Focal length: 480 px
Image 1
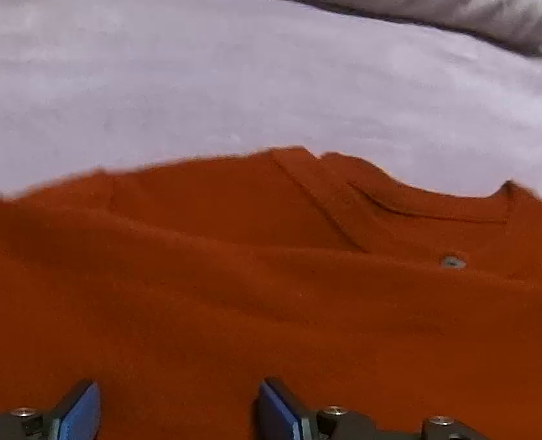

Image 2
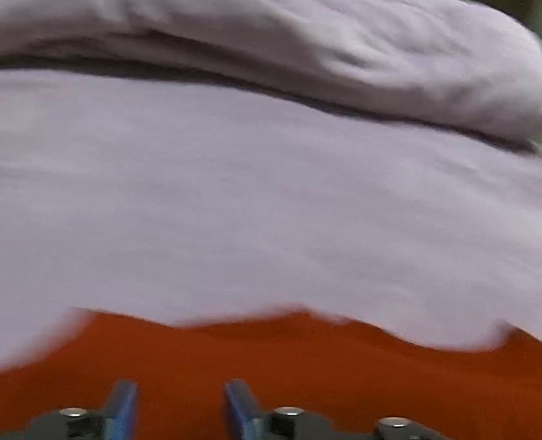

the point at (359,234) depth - 0.387 metres
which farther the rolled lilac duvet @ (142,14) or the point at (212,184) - the rolled lilac duvet @ (142,14)
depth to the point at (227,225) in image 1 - 0.228 metres
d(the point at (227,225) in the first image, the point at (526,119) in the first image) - 0.391 metres
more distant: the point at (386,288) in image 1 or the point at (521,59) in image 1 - the point at (521,59) in image 1
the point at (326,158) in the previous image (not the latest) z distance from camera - 0.275 metres
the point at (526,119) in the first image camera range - 0.457 metres
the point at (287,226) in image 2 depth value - 0.370 metres
